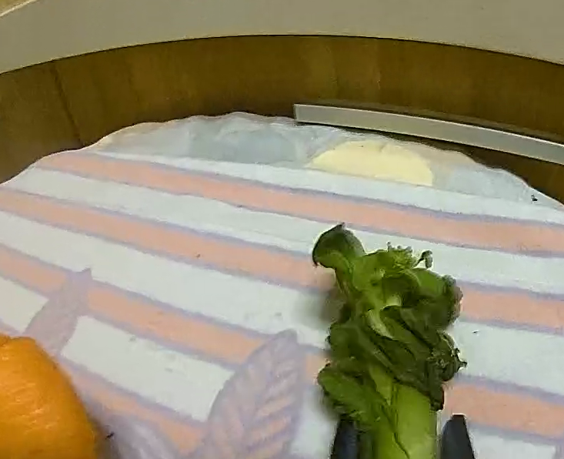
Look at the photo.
The depth offset of the surface at (303, 22) relative to the surface at (442, 209) is three centimetres.
The straight-line distance between the surface at (346, 20) and the surface at (15, 386) is eighteen centimetres.
The surface at (346, 20) appears at a camera distance of twenty centimetres.
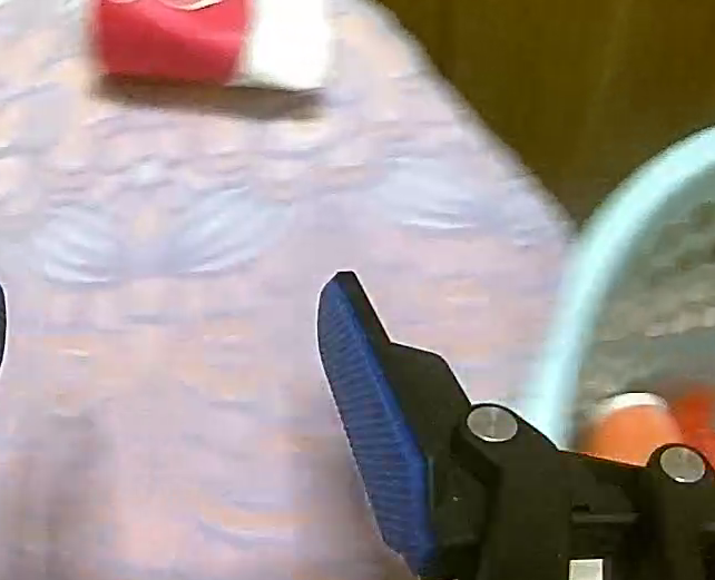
The depth offset of the surface at (548, 51) relative to the surface at (317, 375) is thirty-six centimetres.
The straight-line distance between the surface at (284, 502) and the surface at (317, 375) is three centimetres.
The surface at (270, 67) appears at a camera distance of nineteen centimetres.
